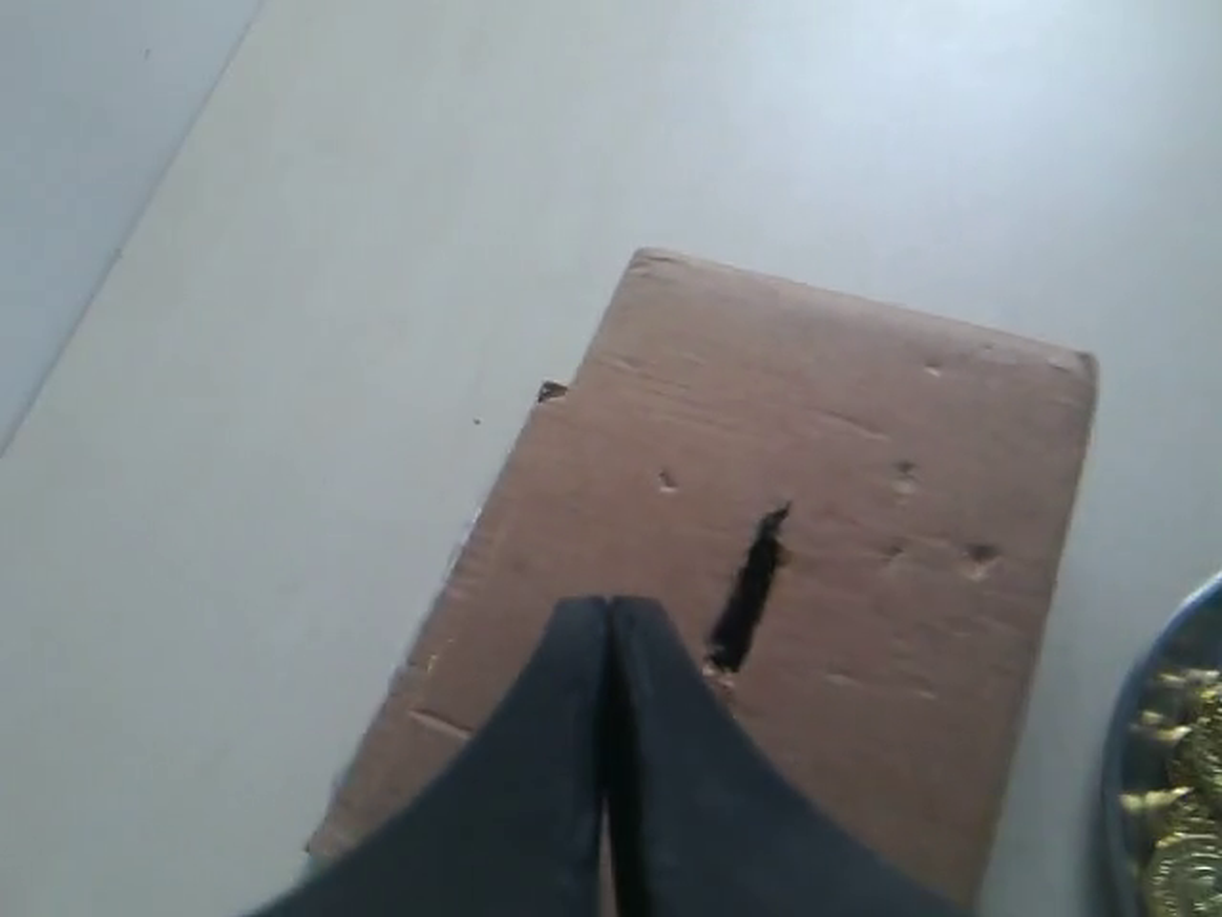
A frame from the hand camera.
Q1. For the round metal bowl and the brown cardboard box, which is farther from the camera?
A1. round metal bowl

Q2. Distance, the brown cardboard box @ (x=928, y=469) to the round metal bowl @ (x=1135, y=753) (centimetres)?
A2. 12.6

